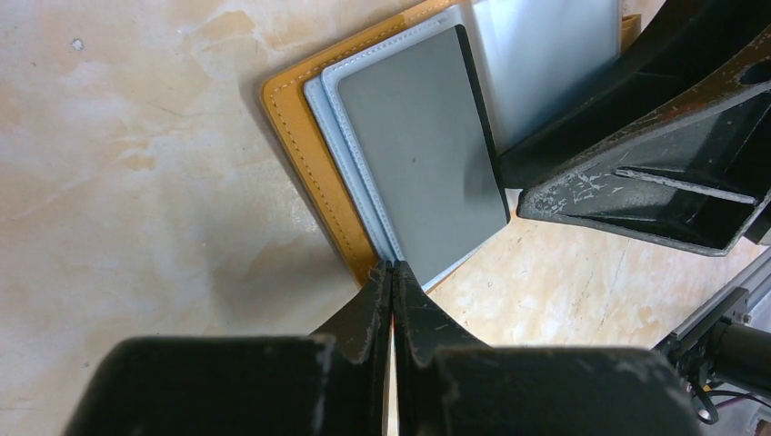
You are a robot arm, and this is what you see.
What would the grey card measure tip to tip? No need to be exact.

0.08 m

